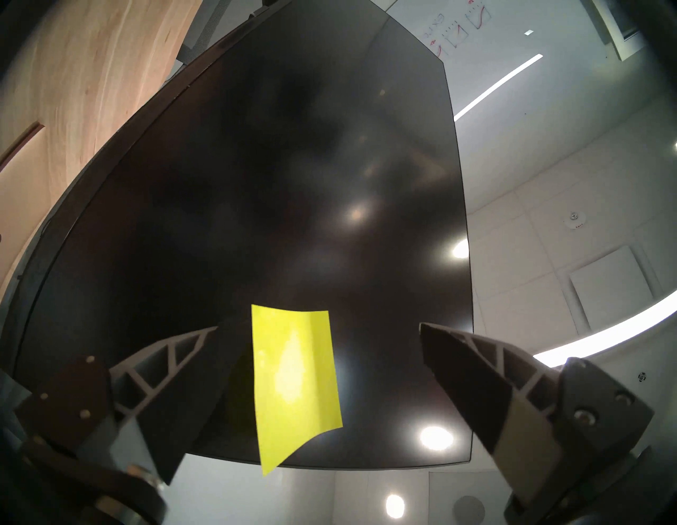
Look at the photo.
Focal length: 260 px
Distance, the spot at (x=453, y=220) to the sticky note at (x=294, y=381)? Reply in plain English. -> I'd say 28.1 cm.
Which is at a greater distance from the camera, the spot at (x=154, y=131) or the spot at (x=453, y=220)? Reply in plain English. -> The more distant is the spot at (x=453, y=220).
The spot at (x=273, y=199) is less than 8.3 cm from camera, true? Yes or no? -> No
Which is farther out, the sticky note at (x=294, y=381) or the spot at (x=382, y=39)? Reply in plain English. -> The spot at (x=382, y=39) is more distant.
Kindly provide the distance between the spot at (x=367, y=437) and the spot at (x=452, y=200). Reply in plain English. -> Close to 30.1 cm.
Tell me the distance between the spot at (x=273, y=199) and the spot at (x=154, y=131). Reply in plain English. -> 9.1 cm
